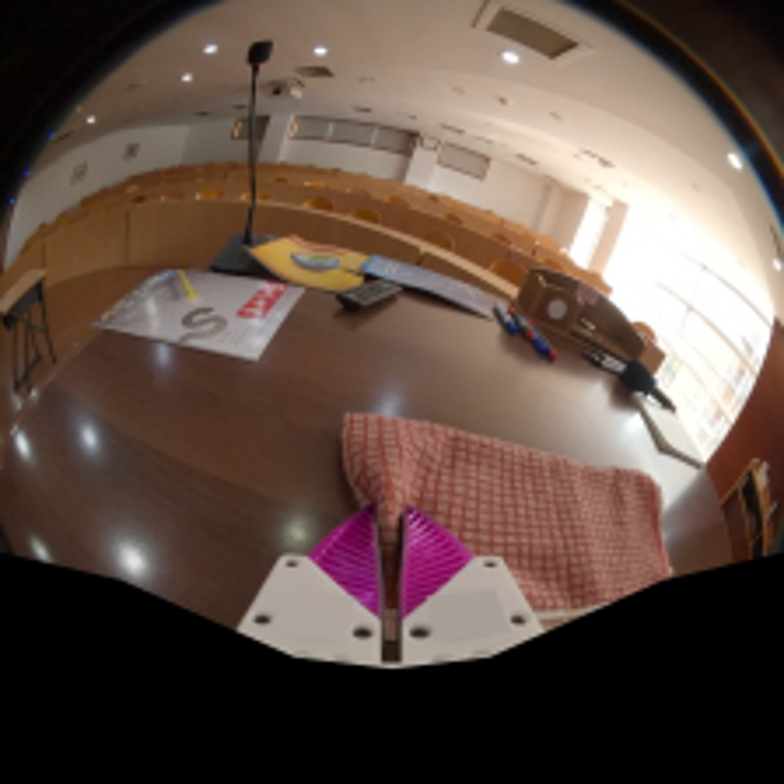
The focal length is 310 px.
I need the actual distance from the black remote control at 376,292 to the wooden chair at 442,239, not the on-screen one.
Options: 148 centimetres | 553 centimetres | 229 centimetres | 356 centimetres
229 centimetres
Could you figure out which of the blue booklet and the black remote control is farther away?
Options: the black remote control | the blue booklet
the blue booklet
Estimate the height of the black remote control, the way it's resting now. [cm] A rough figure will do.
2 centimetres.
